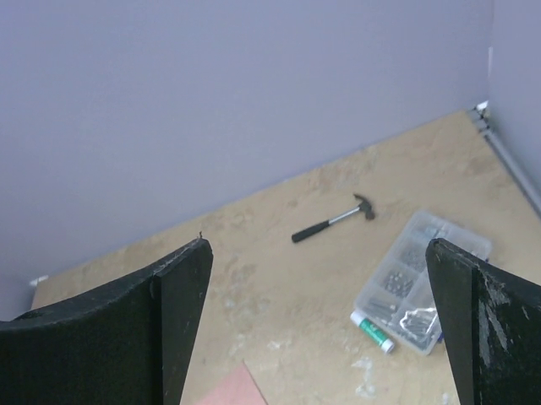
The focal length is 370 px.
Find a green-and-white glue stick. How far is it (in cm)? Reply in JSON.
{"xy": [362, 322], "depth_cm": 59.7}
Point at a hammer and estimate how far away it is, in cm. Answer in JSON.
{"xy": [364, 206], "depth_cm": 71.1}
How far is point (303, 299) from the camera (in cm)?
66.5
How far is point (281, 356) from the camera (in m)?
0.623
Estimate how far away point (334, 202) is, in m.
0.756
